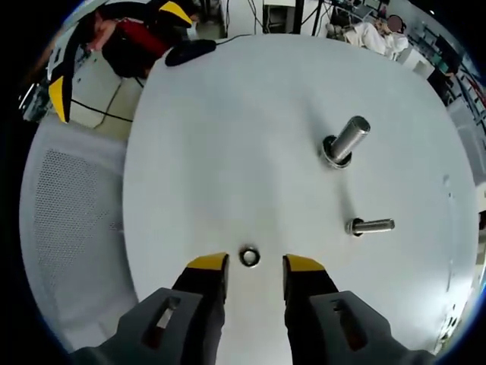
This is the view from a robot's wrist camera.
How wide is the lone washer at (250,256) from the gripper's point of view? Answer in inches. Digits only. 0.8
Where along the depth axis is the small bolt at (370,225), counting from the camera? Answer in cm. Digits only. 10.7
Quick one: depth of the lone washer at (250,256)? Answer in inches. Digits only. 5.5
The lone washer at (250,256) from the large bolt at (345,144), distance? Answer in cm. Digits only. 13.4
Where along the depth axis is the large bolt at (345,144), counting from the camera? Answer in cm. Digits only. 12.0
